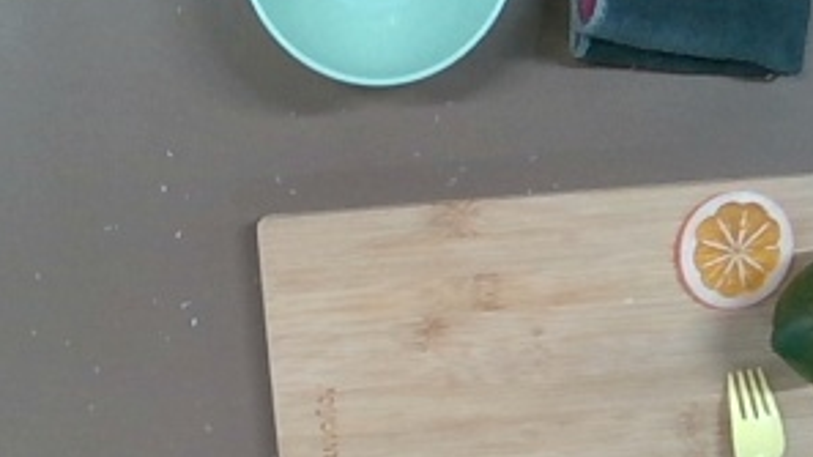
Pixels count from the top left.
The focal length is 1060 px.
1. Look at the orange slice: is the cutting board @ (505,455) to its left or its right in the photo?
left
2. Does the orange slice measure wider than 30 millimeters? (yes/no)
yes
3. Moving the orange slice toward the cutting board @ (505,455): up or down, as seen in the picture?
down
